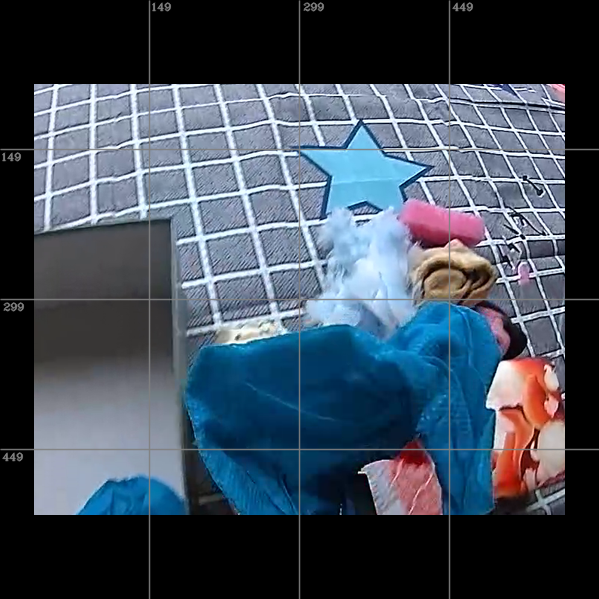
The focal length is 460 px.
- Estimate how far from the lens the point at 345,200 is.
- Measured from the camera, the point at 345,200 is 40.2 cm away.
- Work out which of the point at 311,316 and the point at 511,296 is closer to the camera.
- Comparing the point at 311,316 with the point at 511,296, the nearer to the camera is the point at 311,316.
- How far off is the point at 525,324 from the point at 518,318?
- The point at 525,324 lies at a distance from the point at 518,318 of about 0.9 cm.
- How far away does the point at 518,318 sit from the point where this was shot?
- The point at 518,318 sits 38.2 cm from the camera.
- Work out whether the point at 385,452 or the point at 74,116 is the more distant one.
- Out of the point at 385,452 and the point at 74,116, the one further from the camera is the point at 74,116.
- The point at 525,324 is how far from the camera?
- The distance between the lens and the point at 525,324 is 38.1 cm.
